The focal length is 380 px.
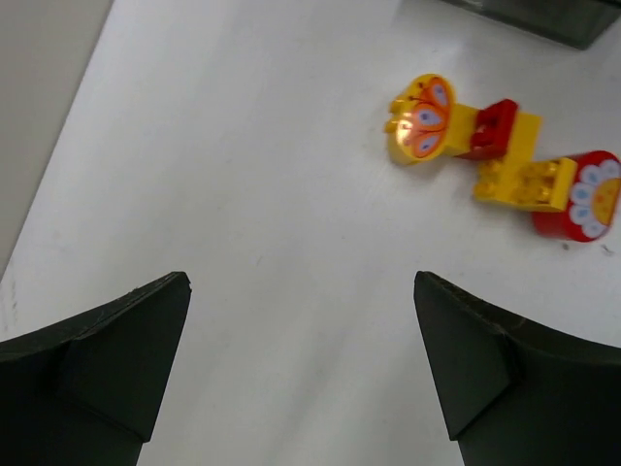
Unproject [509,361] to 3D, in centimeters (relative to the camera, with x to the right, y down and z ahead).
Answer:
(4.0, 2.5, 7.8)

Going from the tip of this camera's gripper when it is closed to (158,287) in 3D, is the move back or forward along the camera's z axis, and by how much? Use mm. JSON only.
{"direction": "back", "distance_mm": 24}

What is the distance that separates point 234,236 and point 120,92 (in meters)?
0.20

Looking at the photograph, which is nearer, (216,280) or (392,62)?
(392,62)

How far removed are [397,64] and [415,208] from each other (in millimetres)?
122

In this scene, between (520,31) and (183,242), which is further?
(183,242)

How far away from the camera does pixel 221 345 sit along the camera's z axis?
14.26 inches

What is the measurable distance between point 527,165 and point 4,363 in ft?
0.96

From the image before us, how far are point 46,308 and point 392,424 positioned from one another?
0.38m

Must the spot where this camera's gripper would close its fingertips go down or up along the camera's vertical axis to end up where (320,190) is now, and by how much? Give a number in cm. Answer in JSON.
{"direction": "up", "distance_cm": 5.8}

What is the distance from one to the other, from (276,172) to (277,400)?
0.21 meters

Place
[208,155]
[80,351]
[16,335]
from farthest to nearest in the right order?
[16,335]
[208,155]
[80,351]

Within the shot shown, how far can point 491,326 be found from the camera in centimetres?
8.9

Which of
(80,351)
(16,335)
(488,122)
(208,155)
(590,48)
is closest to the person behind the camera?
(80,351)

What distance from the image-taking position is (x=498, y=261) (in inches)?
11.85

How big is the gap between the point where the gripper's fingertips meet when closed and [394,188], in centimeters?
19.5

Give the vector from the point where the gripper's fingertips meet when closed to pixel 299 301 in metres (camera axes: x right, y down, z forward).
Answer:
(-0.007, 0.040, 0.193)

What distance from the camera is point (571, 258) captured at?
288 mm

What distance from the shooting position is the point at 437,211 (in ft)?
1.02

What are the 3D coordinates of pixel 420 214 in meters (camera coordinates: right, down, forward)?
(0.089, -0.020, 0.316)

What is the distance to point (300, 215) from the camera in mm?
341

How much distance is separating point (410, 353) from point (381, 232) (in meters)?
0.10

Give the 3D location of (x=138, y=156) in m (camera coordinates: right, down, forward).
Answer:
(-0.177, -0.083, 0.383)

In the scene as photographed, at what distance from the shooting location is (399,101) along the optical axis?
27.6 cm

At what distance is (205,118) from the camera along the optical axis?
364 millimetres

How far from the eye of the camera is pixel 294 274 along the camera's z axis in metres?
0.34
